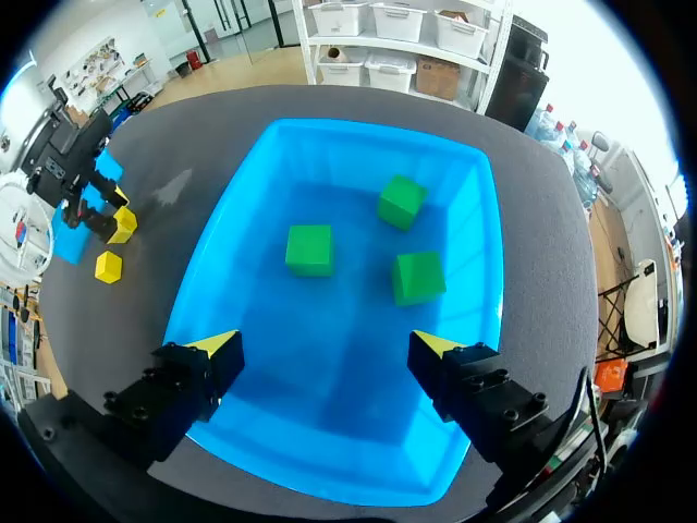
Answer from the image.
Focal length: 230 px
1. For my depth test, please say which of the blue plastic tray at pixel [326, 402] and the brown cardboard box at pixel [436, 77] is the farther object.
the brown cardboard box
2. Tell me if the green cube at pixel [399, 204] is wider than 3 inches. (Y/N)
N
